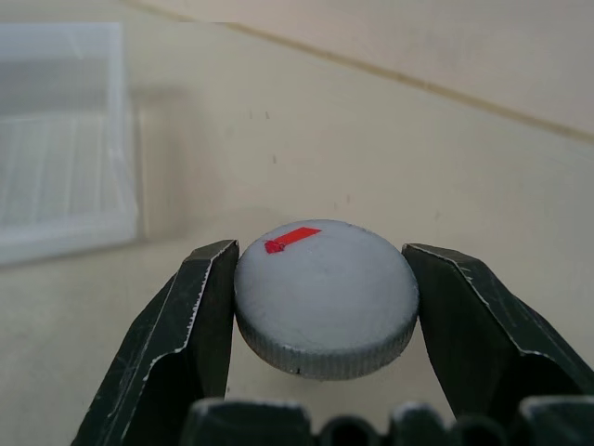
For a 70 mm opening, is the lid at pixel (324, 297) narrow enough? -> Yes.
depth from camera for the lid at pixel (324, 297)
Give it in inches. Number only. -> 3.3
